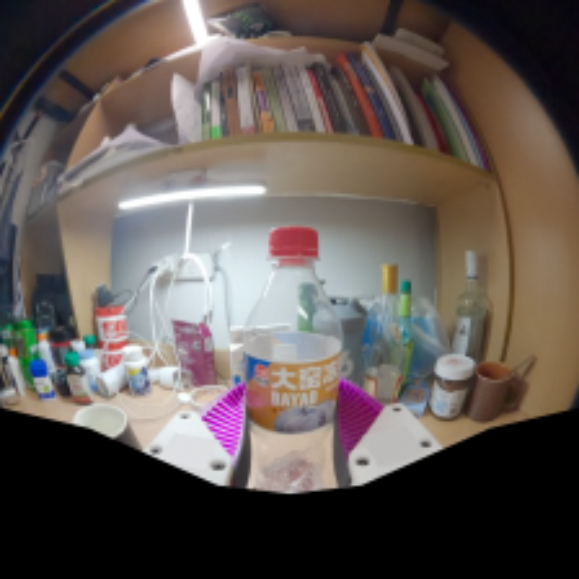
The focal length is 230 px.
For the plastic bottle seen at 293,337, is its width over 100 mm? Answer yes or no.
no
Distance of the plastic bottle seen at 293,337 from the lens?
Approximately 3.8 in.
